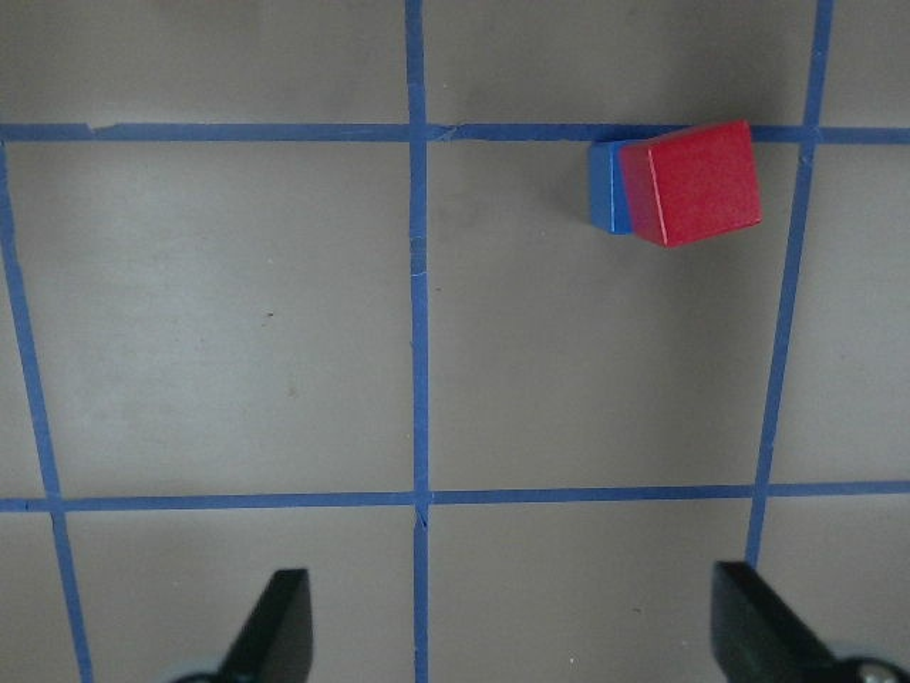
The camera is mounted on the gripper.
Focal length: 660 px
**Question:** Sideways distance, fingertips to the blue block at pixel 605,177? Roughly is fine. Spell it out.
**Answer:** Seven centimetres to the right.

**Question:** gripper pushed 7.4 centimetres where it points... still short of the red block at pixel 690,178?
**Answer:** Yes.

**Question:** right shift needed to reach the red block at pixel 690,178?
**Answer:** Yes.

